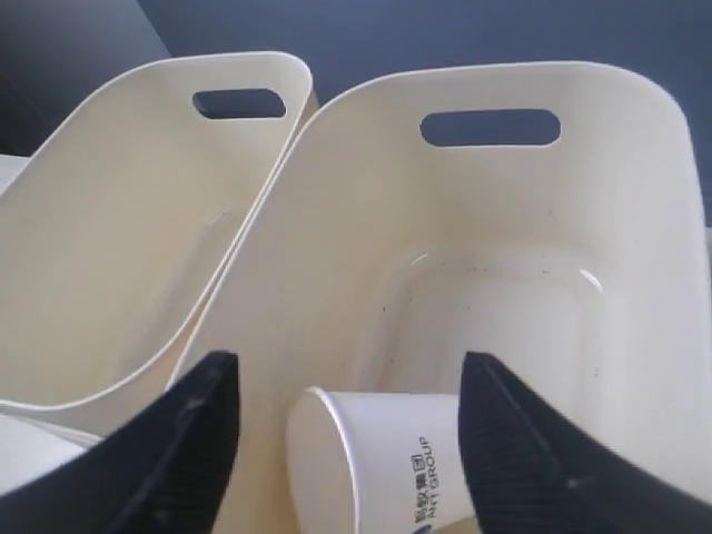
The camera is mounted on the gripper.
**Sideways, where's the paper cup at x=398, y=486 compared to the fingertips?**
0.7 in to the right.

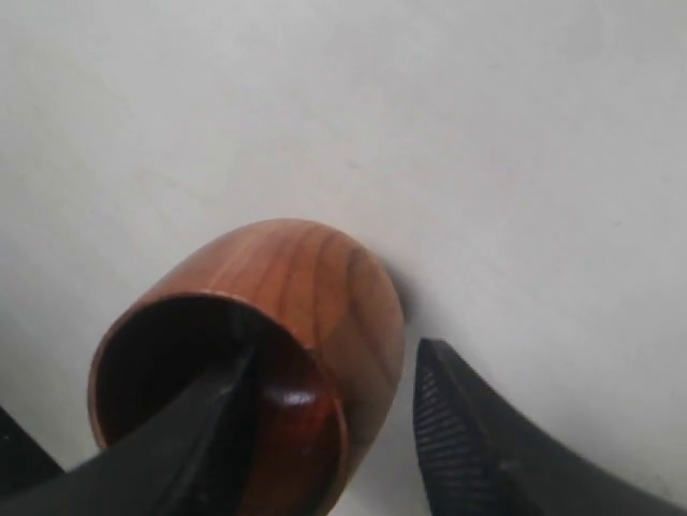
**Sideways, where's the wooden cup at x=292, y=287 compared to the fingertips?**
0.4 in to the left.

